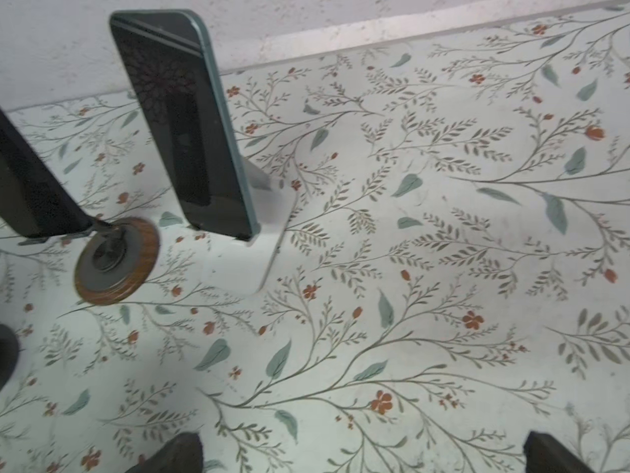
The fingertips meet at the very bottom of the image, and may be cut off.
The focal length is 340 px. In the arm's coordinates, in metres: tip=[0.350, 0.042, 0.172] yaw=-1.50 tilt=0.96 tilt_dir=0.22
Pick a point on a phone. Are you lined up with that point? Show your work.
Phone: pixel (163, 41)
Going straight down, the gripper lands at: (411, 447)
Error right in the image ≈ -0.119 m
Error up in the image ≈ 0.202 m
Image right, in the arm's axes = (cos(yaw), sin(yaw)) = (cos(-1.50), sin(-1.50)) = (0.071, -0.997)
Image up, in the arm's axes = (-sin(yaw), cos(yaw)) = (0.997, 0.071)
Move = error right · image right + error up · image up = -0.119 · (0.071, -0.997) + 0.202 · (0.997, 0.071) = (0.193, 0.133) m
Target = tip + move = (0.350, 0.042) + (0.193, 0.133) = (0.543, 0.175) m
Length of the move = √(0.193² + 0.133²) = 0.234 m
Lined up (within 0.02 m)? 0.234 ≥ 0.02, so no
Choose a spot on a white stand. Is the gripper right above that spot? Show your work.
White stand: pixel (236, 261)
Going straight down, the gripper lands at: (411, 447)
Error right in the image ≈ -0.153 m
Error up in the image ≈ 0.145 m
Image right, in the arm's axes = (cos(yaw), sin(yaw)) = (cos(-1.50), sin(-1.50)) = (0.071, -0.997)
Image up, in the arm's axes = (-sin(yaw), cos(yaw)) = (0.997, 0.071)
Move = error right · image right + error up · image up = -0.153 · (0.071, -0.997) + 0.145 · (0.997, 0.071) = (0.134, 0.163) m
Target = tip + move = (0.350, 0.042) + (0.134, 0.163) = (0.484, 0.205) m
Length of the move = √(0.134² + 0.163²) = 0.211 m
Lined up (within 0.02 m)? 0.211 ≥ 0.02, so no
